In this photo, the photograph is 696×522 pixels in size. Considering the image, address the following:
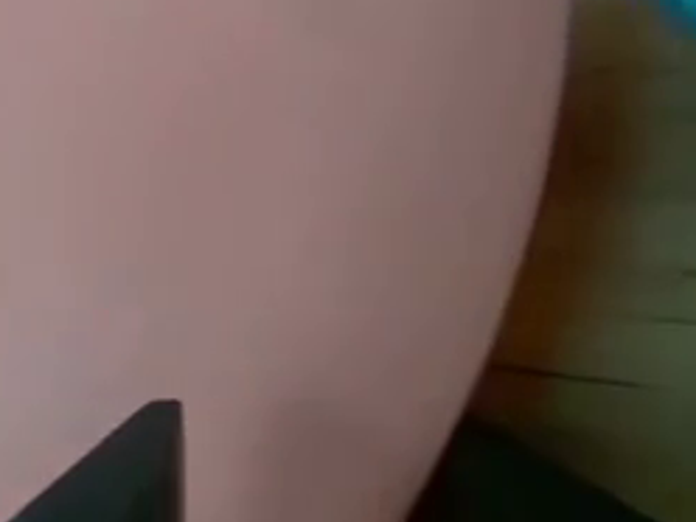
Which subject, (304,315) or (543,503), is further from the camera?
(304,315)

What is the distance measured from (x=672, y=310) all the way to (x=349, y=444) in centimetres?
3.9

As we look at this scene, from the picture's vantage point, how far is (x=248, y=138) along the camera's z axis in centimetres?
11.8

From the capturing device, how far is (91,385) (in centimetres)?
12.4

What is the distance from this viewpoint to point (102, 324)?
125 mm

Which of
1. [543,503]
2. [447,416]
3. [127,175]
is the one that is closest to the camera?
[543,503]

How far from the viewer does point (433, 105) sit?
0.11 meters

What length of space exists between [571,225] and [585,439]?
0.03 m

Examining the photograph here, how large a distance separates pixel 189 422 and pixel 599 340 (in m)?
0.05

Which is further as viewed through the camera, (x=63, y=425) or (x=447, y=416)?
(x=63, y=425)

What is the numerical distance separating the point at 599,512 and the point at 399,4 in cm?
6.2

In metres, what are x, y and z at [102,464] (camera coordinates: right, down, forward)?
(-0.023, 0.019, 0.081)

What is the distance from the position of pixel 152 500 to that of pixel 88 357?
5.3 centimetres

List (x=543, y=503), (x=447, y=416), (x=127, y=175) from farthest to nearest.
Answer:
(x=127, y=175)
(x=447, y=416)
(x=543, y=503)

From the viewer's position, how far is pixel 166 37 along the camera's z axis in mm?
125

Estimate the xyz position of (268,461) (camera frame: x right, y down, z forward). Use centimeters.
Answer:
(-1.0, 2.4, 11.1)

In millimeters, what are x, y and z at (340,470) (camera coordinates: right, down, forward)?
(-1, 24, 106)

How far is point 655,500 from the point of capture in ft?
0.35

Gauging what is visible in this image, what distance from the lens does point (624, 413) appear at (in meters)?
0.11

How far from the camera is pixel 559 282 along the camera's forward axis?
0.11 meters

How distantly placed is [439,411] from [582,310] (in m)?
0.02

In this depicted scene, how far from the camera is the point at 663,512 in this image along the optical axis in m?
0.11

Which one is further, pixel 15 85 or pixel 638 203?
pixel 15 85
